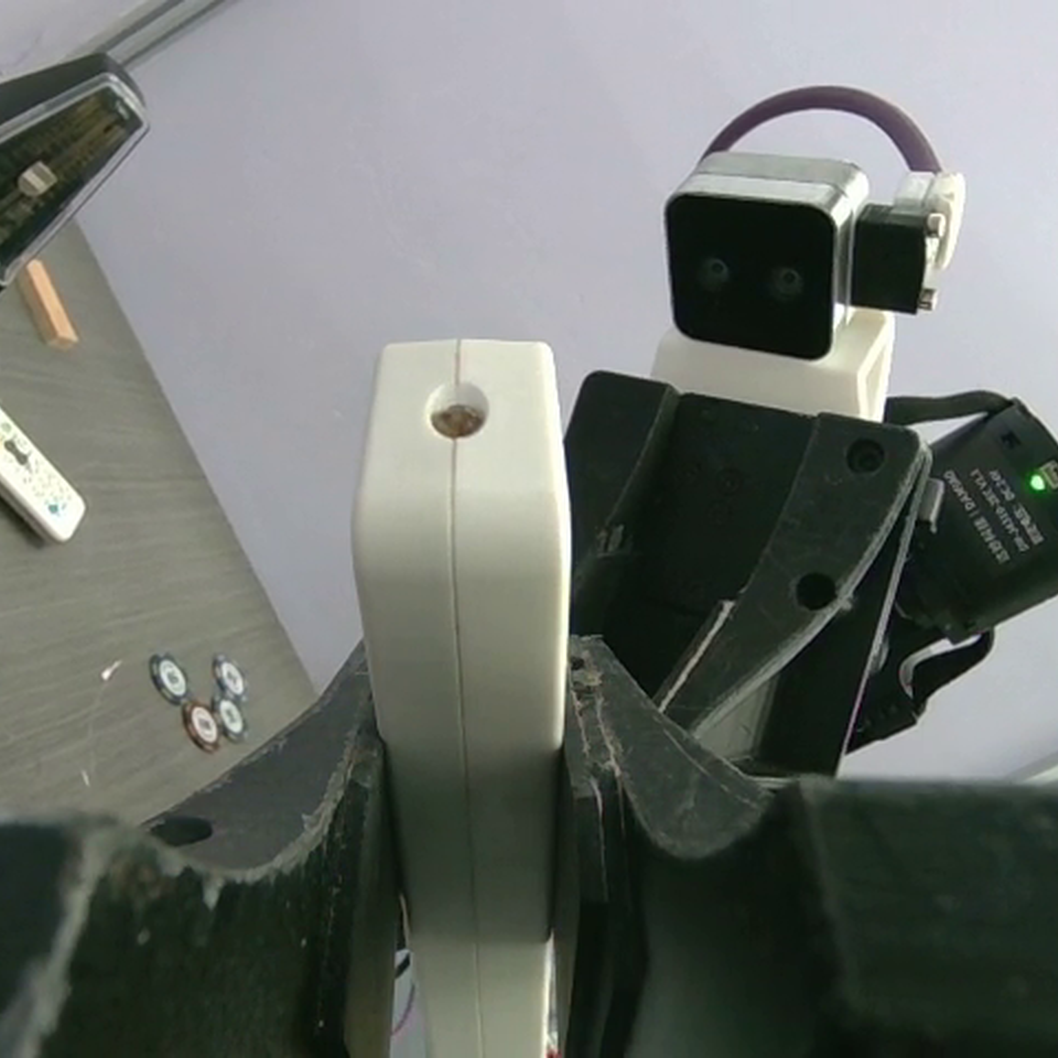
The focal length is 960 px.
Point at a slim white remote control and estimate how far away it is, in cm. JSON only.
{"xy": [459, 530], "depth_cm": 8.4}
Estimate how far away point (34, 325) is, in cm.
73.8
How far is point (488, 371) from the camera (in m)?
0.097
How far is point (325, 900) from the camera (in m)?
0.069
